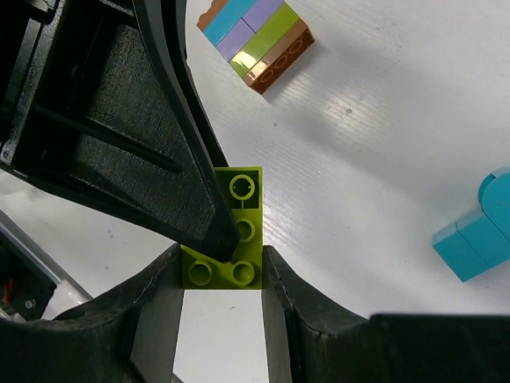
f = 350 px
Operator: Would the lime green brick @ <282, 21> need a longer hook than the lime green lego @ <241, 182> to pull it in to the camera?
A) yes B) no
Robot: A
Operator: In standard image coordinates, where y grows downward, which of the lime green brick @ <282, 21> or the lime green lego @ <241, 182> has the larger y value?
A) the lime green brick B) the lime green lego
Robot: B
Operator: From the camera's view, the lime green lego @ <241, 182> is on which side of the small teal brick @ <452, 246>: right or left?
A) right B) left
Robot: B
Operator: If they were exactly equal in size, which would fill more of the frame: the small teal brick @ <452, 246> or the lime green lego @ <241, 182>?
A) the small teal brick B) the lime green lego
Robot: B
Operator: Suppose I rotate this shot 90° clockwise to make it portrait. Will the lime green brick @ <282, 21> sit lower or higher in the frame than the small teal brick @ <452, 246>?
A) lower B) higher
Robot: B
